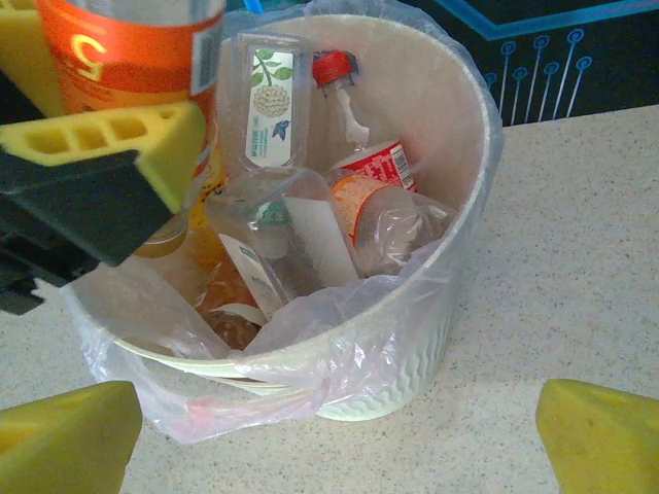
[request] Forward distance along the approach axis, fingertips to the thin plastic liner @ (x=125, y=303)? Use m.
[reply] 0.112
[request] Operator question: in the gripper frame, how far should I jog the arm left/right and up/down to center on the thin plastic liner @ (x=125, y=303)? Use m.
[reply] left by 0.113; down by 0.048
